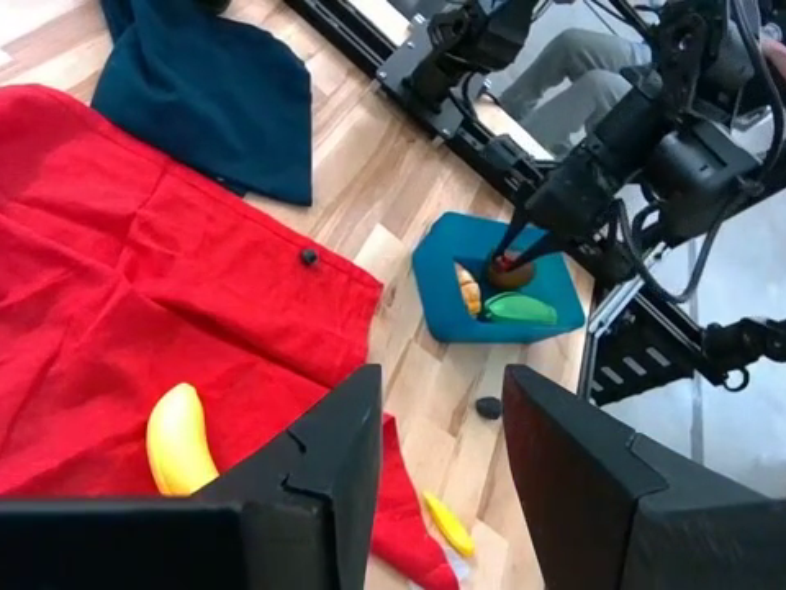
To set a sponge in the opposite half of the image from the part of the red cloth at (89,284), should the robot put it in the left or right half?
right
Which vertical edge of the picture, right or left, is furthest from the banana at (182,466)?
right
Between saying the banana is on the photo's right and saying it is on the photo's left, which is accurate, the second or the first?
the second
Someone sees this photo reflected in a mirror. Which half, left or right, should they look at to find the part of the red cloth at (89,284)?
right
